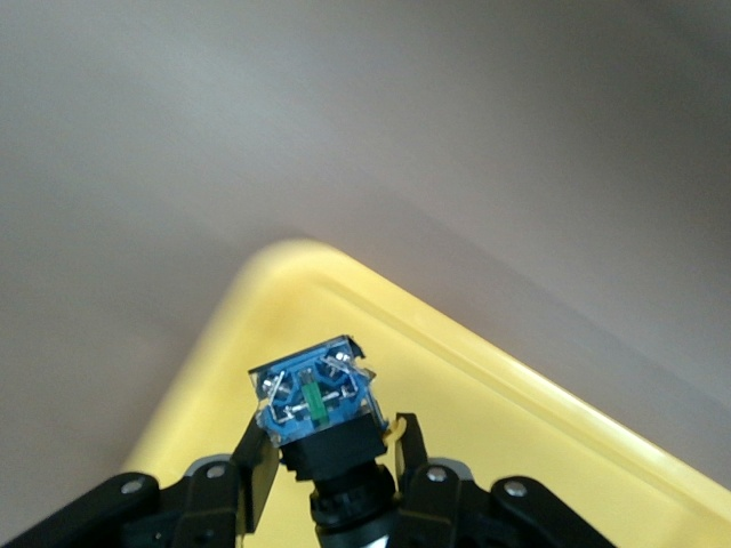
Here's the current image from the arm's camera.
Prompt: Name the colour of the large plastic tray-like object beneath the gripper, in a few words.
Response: Pale yellow

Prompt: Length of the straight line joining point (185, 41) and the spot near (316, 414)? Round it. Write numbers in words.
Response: Twenty-one centimetres

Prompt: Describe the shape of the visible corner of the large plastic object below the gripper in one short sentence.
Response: The corner is smoothly rounded.

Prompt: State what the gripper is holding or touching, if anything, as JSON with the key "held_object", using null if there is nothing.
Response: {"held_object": "small part with a see-through blue housing, a green piece inside and a black body"}

